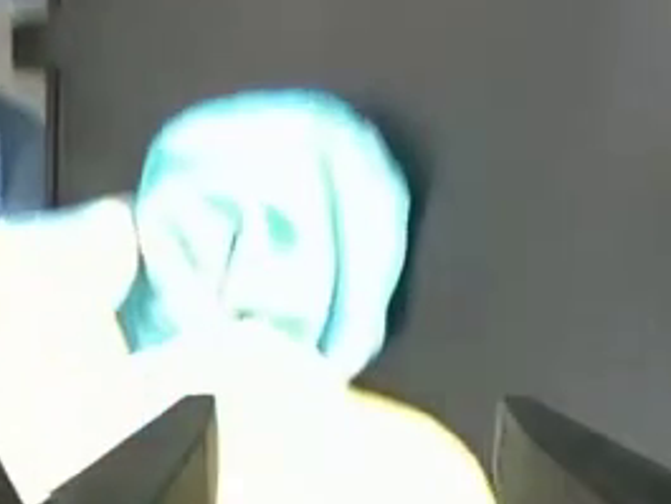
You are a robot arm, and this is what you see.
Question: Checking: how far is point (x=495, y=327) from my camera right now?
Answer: 11.1 in

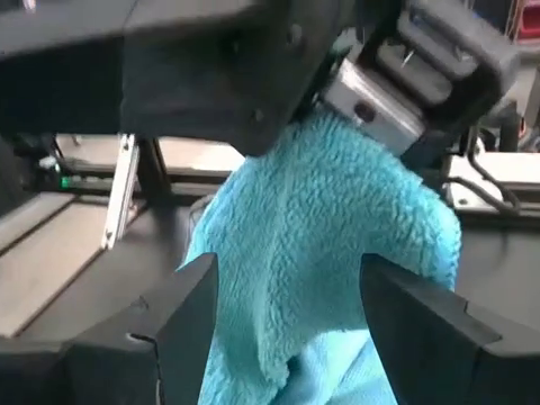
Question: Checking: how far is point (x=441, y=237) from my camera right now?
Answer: 3.6 in

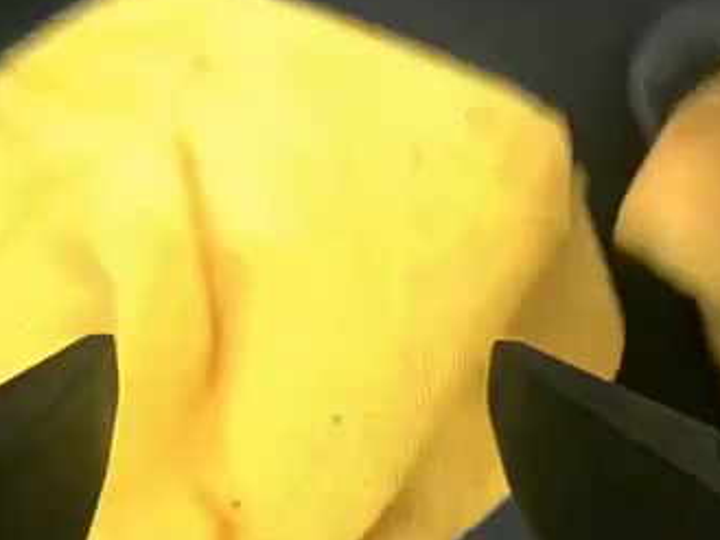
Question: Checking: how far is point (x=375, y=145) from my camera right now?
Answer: 8.7 in

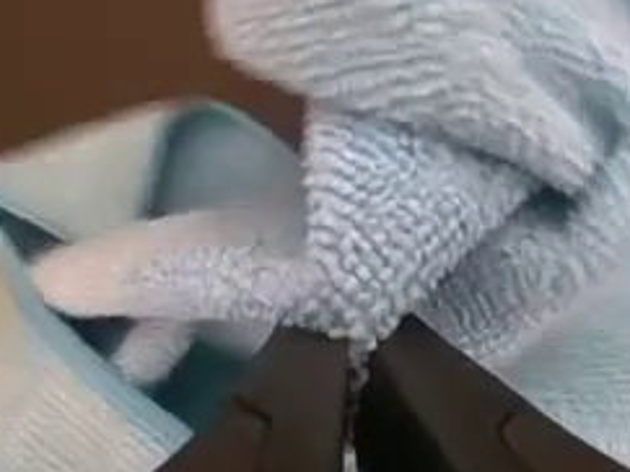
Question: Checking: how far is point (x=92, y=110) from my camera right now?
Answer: 9.4 in

